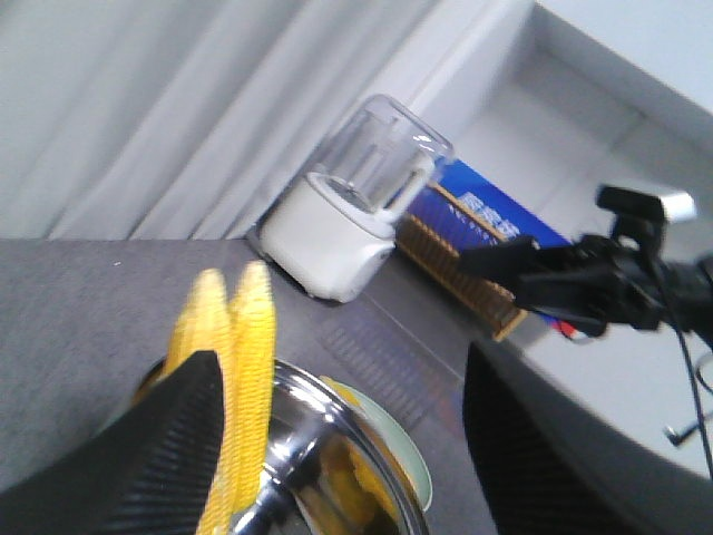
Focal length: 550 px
[INFO] depth of point (304, 414): 45.9 cm
[INFO] point (143, 329) ↔ point (579, 90) distance: 140.6 cm
[INFO] depth to point (337, 502): 44.3 cm
[INFO] camera range to point (579, 90): 156.3 cm
[INFO] point (238, 504) depth: 39.0 cm
[INFO] distance camera to point (439, 161): 100.9 cm
